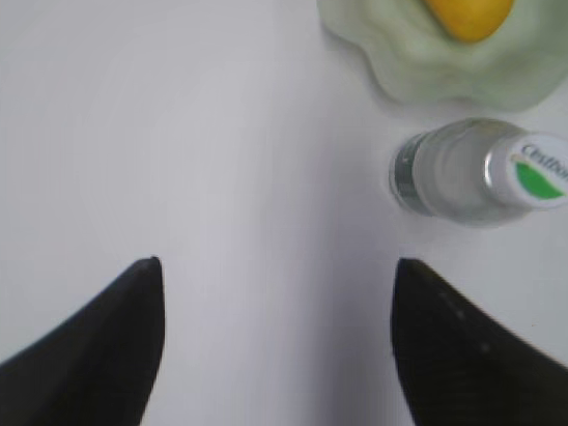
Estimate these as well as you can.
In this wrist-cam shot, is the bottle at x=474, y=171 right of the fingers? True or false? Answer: true
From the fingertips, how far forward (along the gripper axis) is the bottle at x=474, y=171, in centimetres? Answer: around 10.6 centimetres
